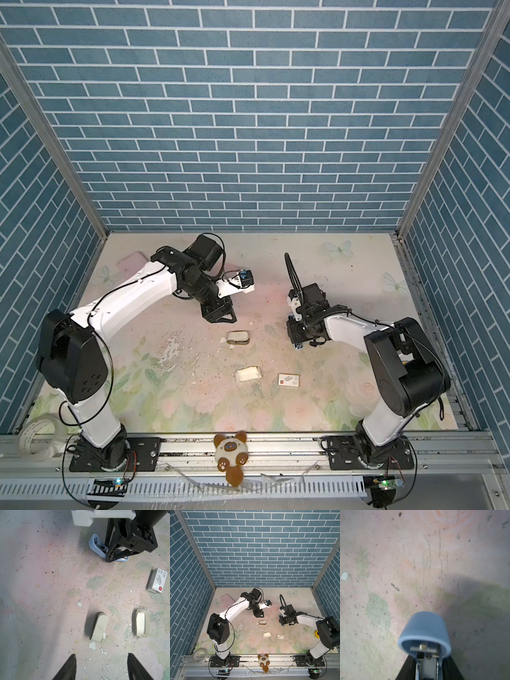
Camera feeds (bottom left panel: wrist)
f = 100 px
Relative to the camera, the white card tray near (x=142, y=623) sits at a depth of 0.218 metres.
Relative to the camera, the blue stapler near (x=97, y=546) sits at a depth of 0.227 metres.
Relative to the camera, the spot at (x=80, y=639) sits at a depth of 0.232 metres.
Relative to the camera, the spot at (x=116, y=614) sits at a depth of 0.232 metres.
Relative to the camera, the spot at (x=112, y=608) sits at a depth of 0.235 metres.
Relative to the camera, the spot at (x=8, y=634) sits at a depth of 0.242 metres.
